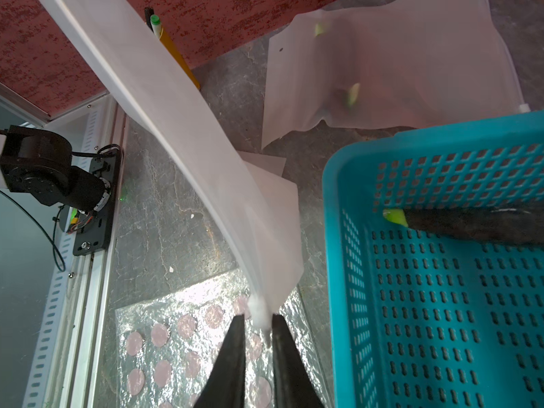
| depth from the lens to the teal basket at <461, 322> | 0.22 m |
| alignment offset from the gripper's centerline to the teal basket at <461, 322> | right by 0.19 m and down by 0.11 m |
